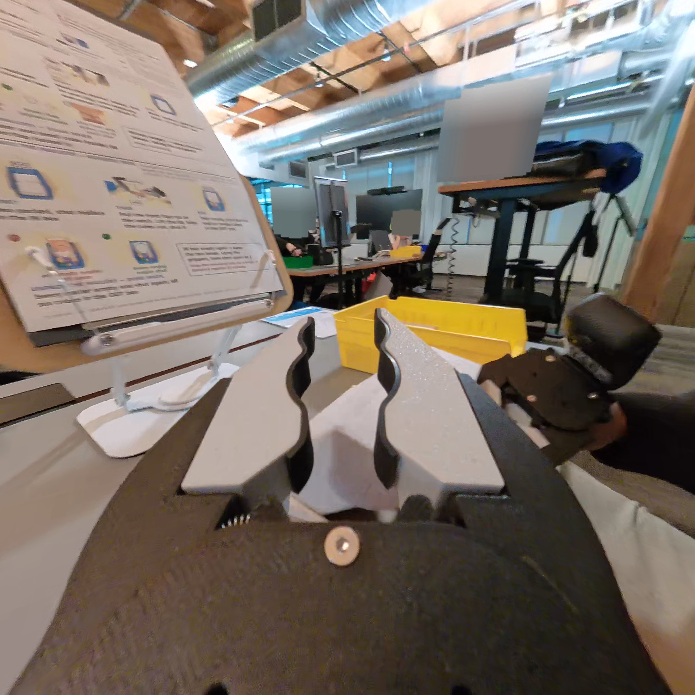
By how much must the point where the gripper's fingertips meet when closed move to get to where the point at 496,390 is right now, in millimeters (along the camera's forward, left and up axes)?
(97, -127, -51)

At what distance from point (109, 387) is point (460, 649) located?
60.3 centimetres

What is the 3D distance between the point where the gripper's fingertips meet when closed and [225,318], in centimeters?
25.9

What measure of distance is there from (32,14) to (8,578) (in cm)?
56.4

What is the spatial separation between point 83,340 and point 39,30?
365 mm

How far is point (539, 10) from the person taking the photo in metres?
3.215

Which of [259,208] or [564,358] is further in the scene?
[259,208]

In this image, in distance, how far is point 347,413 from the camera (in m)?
0.209

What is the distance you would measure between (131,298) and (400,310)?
494 mm

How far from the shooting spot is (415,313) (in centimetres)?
63.7

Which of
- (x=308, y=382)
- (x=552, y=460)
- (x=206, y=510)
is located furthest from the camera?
(x=552, y=460)

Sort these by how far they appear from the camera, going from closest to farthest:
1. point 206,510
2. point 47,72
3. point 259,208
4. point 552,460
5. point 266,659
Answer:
point 266,659 → point 206,510 → point 552,460 → point 47,72 → point 259,208

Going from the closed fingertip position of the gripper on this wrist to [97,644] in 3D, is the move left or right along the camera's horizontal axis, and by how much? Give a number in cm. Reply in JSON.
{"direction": "left", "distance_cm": 3.4}

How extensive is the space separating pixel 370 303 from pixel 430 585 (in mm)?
581

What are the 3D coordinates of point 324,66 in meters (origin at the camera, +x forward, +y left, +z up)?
(4.145, 0.332, 3.996)

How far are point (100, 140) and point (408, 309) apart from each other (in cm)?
53.7

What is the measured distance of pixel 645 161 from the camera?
4209mm

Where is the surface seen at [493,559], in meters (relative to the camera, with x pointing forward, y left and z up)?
(0.049, -0.024, -0.035)

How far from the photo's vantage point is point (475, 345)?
1.287ft

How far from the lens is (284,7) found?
2.425 m

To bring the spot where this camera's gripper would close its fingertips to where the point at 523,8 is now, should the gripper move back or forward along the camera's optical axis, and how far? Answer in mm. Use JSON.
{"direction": "forward", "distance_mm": 3227}

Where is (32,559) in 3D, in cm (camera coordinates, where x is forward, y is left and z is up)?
(22.1, 23.9, -16.0)

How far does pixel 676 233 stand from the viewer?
78.15 inches

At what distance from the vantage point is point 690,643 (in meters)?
0.224

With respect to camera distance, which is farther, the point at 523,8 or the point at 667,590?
the point at 523,8

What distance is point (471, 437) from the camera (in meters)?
0.075
